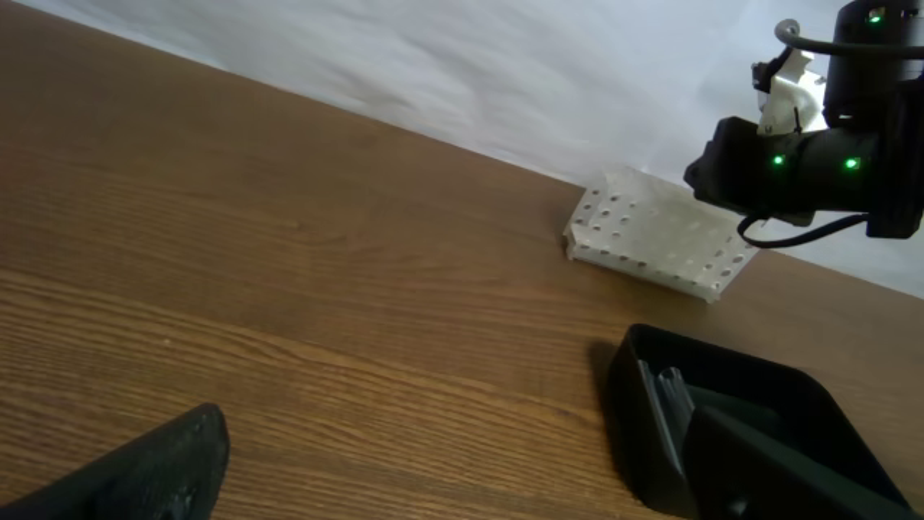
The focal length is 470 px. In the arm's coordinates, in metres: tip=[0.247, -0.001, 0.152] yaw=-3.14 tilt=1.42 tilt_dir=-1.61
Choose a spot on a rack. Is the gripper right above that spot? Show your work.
Rack: at (657, 239)
Where the gripper would land: below the picture
Offset right in the picture ≈ 0.239 m
Offset up in the picture ≈ 0.345 m
Picture right, in the arm's axes = (cos(yaw), sin(yaw)) = (cos(-3.14), sin(-3.14)) = (-1.000, -0.002)
Picture up, in the arm's axes = (-sin(yaw), cos(yaw)) = (0.002, -1.000)
Move = offset right · picture right + offset up · picture up = 0.239 · (-1.000, -0.002) + 0.345 · (0.002, -1.000) = (-0.238, -0.345) m
New position = tip + move = (0.247, -0.001) + (-0.238, -0.345) = (0.009, -0.346) m
Length of the move = √((-0.238)² + (-0.345)²) = 0.419 m
Lined up (within 0.02 m)? 0.419 ≥ 0.02, so no
